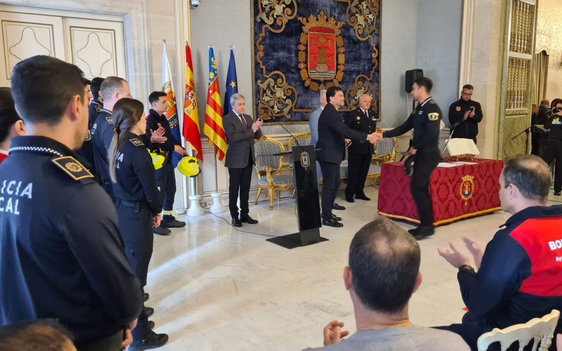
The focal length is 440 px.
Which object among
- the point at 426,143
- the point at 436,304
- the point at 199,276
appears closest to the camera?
the point at 436,304

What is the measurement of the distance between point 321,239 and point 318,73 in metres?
3.47

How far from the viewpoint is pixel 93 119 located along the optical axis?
11.9 feet

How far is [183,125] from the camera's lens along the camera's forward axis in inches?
228

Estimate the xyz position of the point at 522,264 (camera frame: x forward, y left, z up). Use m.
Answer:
(1.62, -0.89, -0.33)

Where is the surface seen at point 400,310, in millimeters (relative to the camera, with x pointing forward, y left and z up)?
(1140, -308, -349)

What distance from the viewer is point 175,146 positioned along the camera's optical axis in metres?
5.27

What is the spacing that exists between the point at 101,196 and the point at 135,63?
463cm

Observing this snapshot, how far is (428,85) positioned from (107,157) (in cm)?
335

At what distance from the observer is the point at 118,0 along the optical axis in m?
5.24

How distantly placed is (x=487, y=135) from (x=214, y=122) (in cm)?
515

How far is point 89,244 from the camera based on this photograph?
1199 millimetres

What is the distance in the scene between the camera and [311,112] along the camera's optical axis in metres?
7.33

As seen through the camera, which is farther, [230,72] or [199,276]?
[230,72]

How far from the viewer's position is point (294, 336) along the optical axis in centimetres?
279

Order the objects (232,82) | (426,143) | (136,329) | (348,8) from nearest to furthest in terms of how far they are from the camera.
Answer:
1. (136,329)
2. (426,143)
3. (232,82)
4. (348,8)

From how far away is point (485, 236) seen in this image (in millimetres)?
4926

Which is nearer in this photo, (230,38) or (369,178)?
(230,38)

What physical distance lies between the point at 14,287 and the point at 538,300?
1768mm

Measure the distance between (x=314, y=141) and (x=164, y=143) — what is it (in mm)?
2343

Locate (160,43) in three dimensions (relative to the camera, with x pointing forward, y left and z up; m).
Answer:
(5.59, 1.52, 1.67)

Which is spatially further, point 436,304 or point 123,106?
point 436,304

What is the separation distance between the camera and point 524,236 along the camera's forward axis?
1628 mm
